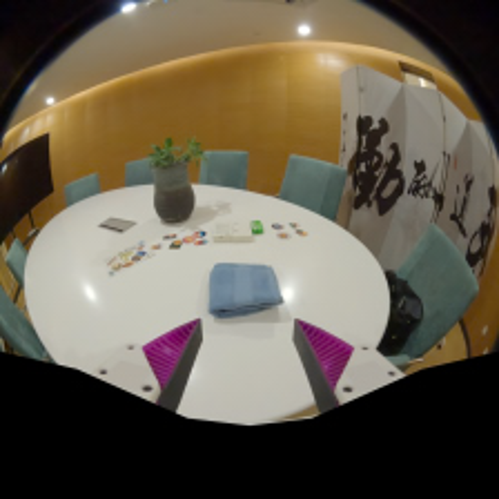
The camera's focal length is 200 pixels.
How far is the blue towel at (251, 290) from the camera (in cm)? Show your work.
Real size ~ 17.1 cm
Opposite edges: (210, 290), (279, 290)
Apparent size = 279 - 210 = 69 px
Distance from the camera = focal length * real size / apparent size = 200 * 17.1 / 69 = 49.6 cm
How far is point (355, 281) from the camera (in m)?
0.560
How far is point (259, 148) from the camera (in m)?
2.598
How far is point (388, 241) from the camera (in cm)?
139.4
